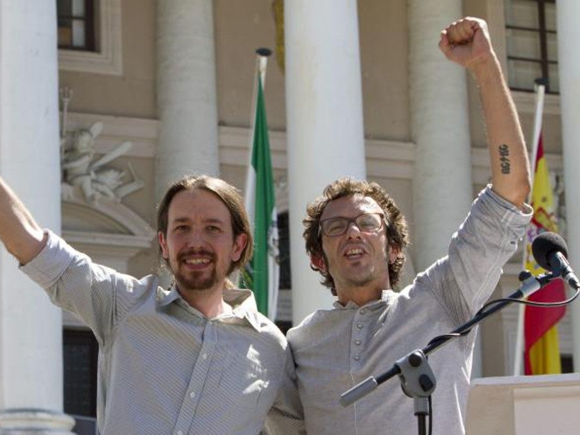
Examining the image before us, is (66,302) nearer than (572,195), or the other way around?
(66,302)

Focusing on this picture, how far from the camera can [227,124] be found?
60.7 ft

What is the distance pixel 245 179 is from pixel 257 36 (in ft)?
5.27

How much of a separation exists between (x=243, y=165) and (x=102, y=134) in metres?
1.50

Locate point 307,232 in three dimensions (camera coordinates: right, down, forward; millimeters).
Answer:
(46, 40, 5161)

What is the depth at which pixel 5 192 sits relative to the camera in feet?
15.9

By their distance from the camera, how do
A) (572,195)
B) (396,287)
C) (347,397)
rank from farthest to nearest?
(572,195), (396,287), (347,397)

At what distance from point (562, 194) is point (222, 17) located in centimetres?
401

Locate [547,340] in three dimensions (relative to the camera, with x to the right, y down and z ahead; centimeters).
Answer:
(226, 108, 1735)

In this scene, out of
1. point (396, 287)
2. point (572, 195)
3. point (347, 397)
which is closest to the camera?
point (347, 397)

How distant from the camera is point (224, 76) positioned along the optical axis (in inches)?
732

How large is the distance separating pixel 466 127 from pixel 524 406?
1501 cm

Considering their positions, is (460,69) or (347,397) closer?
(347,397)

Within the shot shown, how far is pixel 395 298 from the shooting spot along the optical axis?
5.05m

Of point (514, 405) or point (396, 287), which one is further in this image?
point (396, 287)

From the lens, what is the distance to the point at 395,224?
514 cm

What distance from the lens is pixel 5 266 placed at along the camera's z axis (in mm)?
13073

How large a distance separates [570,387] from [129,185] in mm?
13503

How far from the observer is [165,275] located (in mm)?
16411

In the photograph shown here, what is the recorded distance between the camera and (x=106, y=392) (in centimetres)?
485

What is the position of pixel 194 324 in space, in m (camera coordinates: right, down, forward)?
(-0.23, 0.26, 4.84)

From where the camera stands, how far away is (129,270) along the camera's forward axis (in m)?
17.9

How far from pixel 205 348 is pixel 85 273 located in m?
0.36
